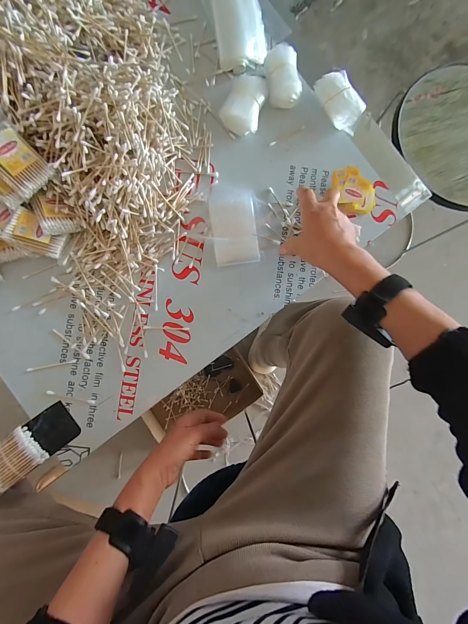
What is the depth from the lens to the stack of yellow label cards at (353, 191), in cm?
47.9
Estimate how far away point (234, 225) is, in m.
0.461
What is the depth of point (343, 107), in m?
0.461
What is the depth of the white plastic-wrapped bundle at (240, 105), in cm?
47.0
